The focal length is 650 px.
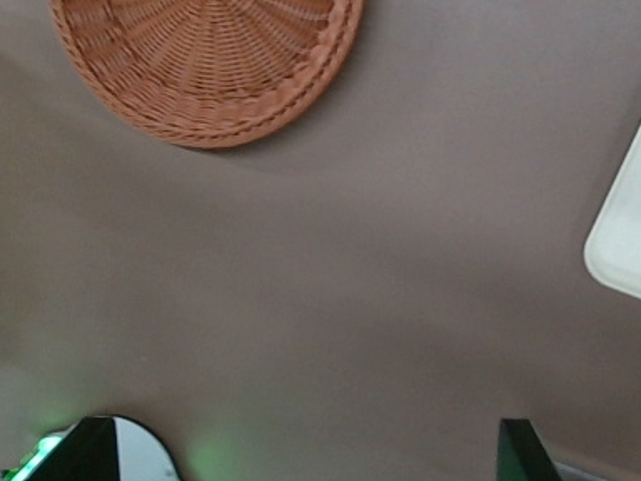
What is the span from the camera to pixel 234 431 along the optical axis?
0.718 m

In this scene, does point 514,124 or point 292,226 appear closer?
point 514,124

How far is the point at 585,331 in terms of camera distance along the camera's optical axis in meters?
0.590

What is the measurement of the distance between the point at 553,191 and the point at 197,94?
0.340 meters

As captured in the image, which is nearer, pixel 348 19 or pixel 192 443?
pixel 348 19

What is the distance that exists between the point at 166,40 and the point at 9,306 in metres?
0.362

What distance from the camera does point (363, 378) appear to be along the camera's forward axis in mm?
661

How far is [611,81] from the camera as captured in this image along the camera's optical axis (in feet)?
1.738

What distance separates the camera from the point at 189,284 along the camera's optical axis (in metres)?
0.686

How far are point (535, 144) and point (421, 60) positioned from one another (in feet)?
0.410

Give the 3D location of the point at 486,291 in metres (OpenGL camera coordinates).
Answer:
(0.157, -0.048, -0.605)

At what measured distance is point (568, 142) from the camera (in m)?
0.551

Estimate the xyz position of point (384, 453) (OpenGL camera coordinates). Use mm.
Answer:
(68, -221, -677)

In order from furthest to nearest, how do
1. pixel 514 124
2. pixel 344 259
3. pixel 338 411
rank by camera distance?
1. pixel 338 411
2. pixel 344 259
3. pixel 514 124

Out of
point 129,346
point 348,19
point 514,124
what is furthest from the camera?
point 129,346

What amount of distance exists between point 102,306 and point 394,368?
1.061 feet

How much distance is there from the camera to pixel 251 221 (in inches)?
25.56

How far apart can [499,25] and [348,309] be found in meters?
0.301

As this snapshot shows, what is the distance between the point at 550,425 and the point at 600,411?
0.049 meters

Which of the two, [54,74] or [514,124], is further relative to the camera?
[54,74]

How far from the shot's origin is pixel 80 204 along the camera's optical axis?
0.695 metres

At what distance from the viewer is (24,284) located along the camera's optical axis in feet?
2.429

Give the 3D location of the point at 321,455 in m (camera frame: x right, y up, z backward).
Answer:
(0.002, -0.228, -0.697)
